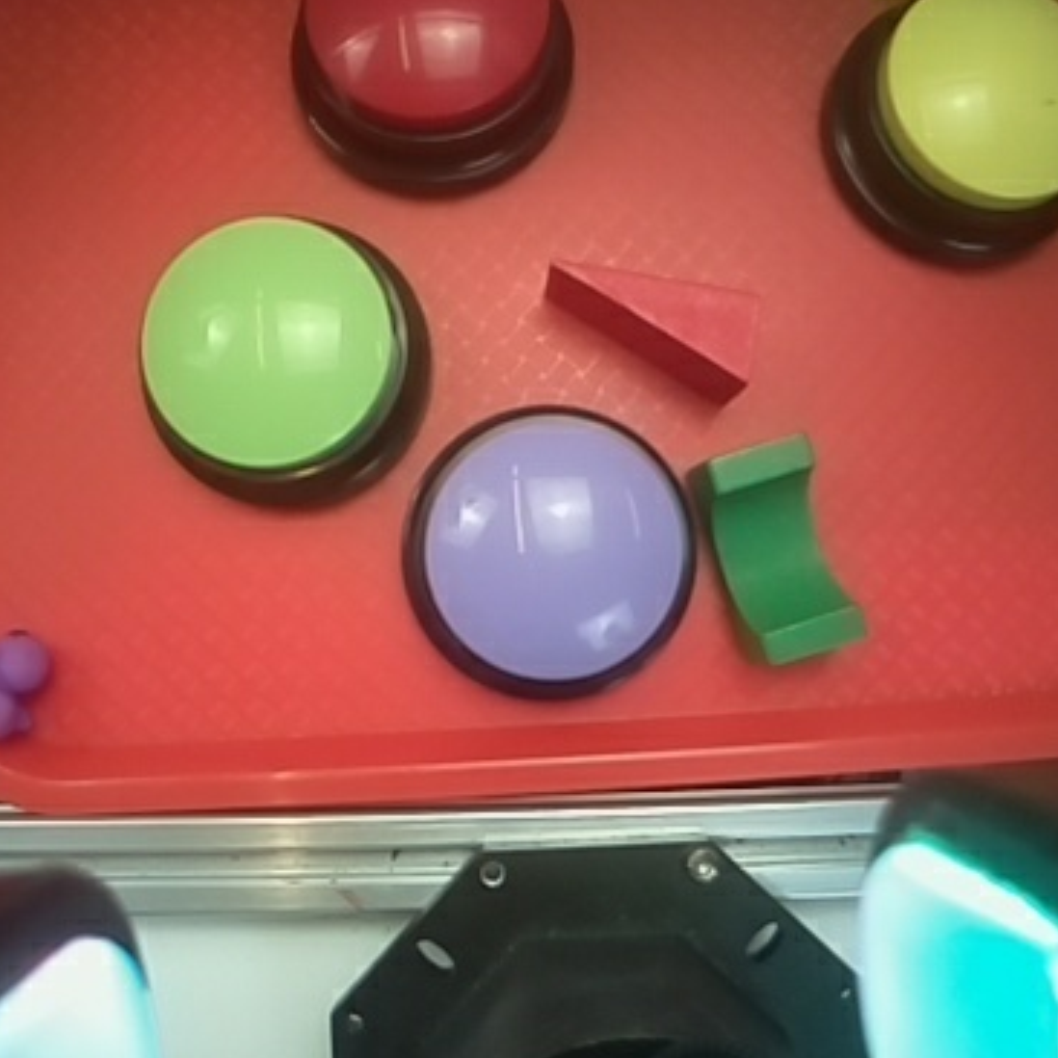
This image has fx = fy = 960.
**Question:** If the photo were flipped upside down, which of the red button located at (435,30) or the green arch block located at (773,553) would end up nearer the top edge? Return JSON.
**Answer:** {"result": "the green arch block"}

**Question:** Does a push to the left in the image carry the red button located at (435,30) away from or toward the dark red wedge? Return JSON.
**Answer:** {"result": "away from"}

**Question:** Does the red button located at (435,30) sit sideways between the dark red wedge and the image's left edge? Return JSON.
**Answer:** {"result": "yes"}

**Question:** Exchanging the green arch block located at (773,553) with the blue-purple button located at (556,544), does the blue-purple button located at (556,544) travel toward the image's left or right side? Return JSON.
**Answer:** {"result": "right"}

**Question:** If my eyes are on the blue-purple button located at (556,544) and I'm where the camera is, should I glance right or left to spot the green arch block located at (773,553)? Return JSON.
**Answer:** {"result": "right"}

